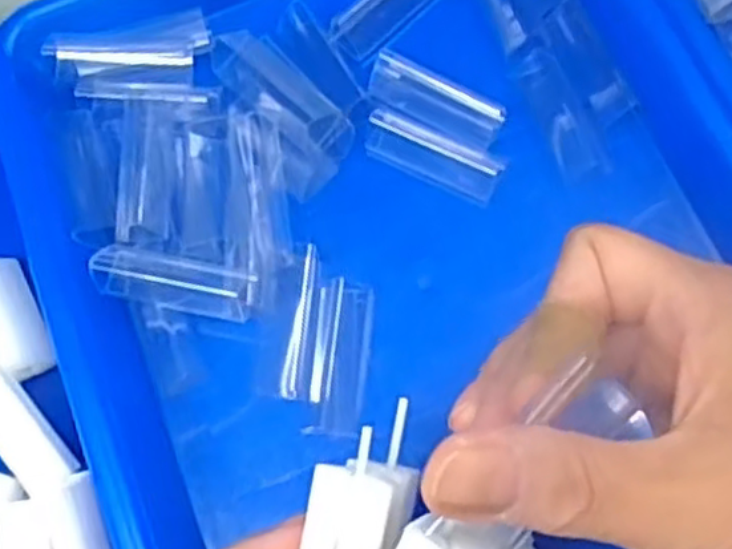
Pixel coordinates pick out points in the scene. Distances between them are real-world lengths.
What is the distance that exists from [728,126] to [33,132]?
25.7 centimetres

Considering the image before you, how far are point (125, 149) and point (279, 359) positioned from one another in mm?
100

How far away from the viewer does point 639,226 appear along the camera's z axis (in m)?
0.310

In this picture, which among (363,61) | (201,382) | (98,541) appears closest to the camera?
(98,541)

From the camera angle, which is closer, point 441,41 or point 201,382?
point 201,382

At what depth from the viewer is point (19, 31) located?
33.7cm

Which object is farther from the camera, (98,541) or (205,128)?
(205,128)

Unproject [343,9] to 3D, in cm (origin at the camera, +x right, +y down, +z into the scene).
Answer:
(-0.9, -10.8, 34.5)

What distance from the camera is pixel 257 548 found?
225 millimetres

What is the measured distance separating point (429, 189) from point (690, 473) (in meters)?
0.177

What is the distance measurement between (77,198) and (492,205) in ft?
0.508

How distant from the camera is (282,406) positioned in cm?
31.1

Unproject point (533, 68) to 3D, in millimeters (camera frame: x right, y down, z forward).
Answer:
(67, -83, 336)

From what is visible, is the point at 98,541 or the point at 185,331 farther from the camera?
the point at 185,331

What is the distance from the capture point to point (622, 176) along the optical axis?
12.38 inches

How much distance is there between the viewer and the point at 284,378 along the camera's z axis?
312mm

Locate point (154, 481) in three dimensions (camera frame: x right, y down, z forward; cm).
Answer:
(-7.0, 6.9, 29.2)

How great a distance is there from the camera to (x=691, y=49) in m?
0.311

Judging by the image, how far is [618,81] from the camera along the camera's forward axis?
32.1 centimetres

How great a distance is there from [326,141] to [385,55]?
0.047 m

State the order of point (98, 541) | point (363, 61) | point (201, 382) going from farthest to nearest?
1. point (363, 61)
2. point (201, 382)
3. point (98, 541)

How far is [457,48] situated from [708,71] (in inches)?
3.87

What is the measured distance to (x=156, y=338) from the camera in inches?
12.20
